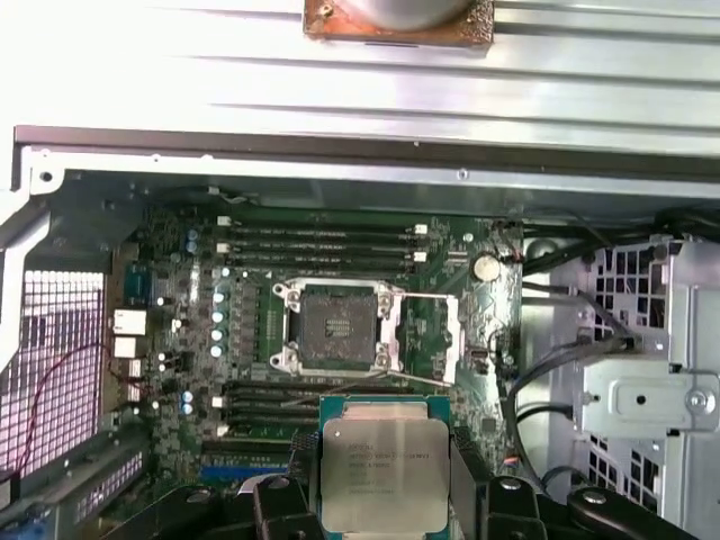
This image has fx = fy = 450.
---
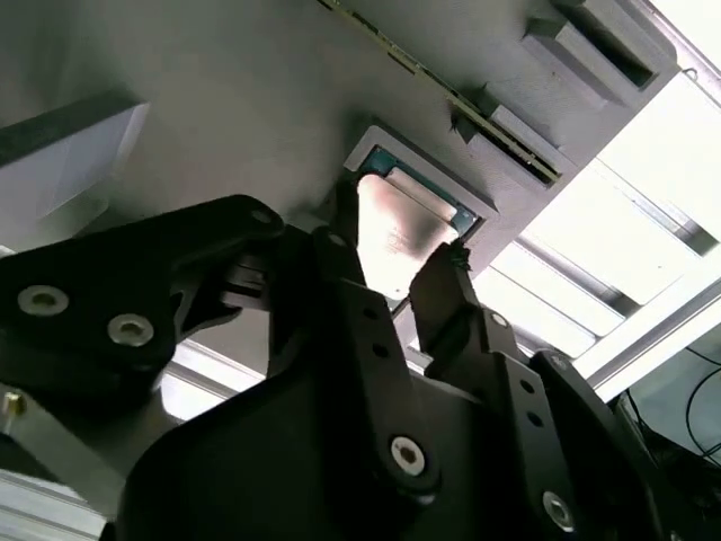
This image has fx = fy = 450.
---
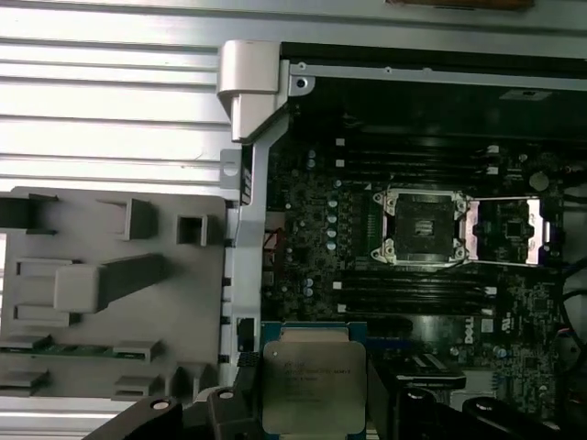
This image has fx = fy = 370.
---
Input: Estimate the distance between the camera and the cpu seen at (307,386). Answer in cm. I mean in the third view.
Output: 14.9 cm
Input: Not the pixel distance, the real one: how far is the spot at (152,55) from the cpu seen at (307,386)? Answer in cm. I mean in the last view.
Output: 36.6 cm
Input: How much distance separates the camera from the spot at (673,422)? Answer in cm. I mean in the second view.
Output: 126.2 cm
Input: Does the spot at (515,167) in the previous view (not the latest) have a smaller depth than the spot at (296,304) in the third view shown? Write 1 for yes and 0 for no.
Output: 1
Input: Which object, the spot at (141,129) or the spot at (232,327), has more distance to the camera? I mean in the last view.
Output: The spot at (141,129)
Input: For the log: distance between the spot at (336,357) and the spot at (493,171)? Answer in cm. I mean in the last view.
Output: 28.0 cm
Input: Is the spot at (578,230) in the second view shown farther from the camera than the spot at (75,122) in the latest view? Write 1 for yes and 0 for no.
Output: 0
